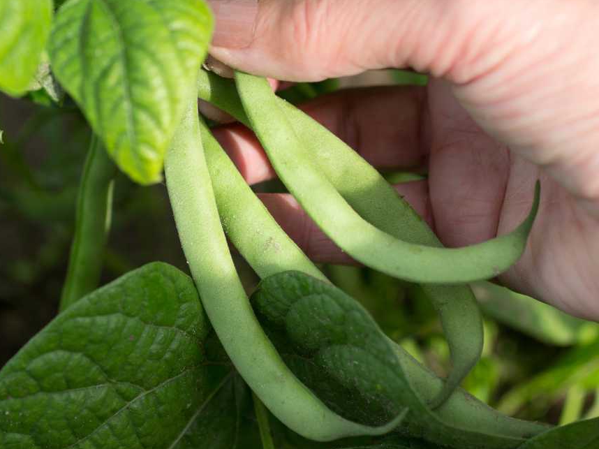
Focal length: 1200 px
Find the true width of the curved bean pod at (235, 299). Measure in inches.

0.4 inches

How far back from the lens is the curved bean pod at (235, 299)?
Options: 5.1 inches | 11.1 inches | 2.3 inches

11.1 inches

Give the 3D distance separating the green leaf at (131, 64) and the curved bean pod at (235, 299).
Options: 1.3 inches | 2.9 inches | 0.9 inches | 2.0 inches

2.9 inches

